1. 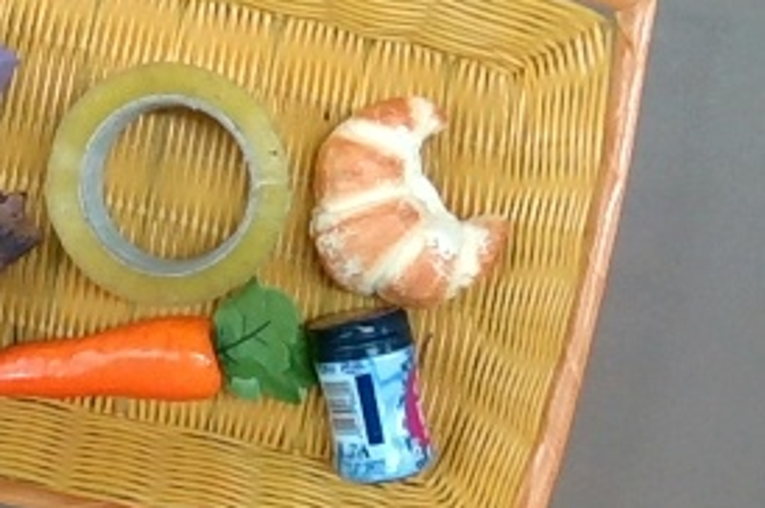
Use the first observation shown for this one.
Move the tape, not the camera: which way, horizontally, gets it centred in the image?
Right.
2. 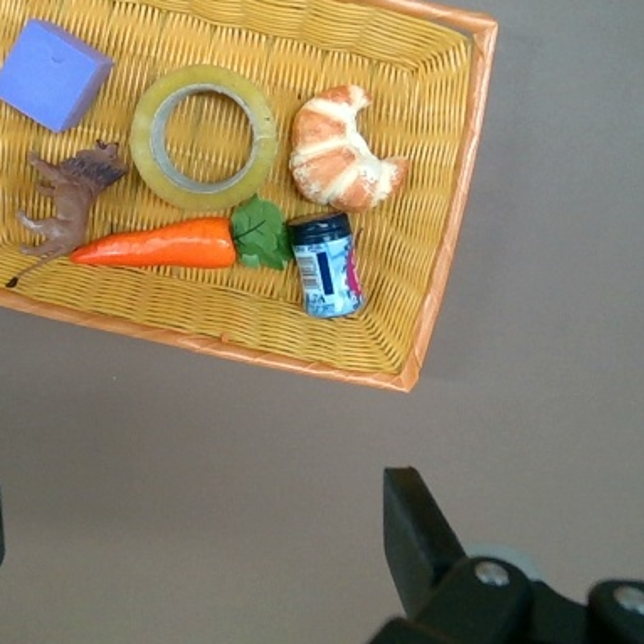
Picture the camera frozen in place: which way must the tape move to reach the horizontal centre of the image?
Right.
